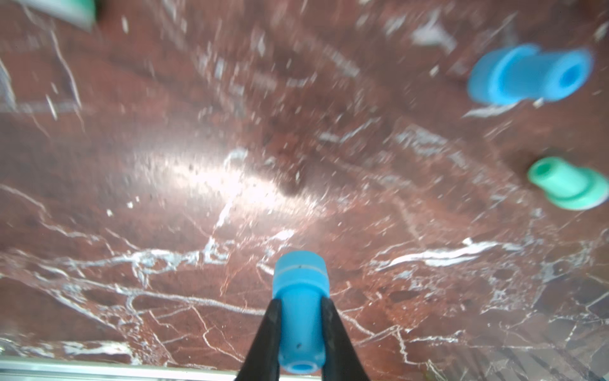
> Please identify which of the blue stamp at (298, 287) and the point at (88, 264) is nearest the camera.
blue stamp at (298, 287)
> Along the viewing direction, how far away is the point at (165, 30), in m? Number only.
0.103
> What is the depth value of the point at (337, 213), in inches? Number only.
6.1
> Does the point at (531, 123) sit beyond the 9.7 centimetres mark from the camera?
yes
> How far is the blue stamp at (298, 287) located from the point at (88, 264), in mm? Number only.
164
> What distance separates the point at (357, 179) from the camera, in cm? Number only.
14.4
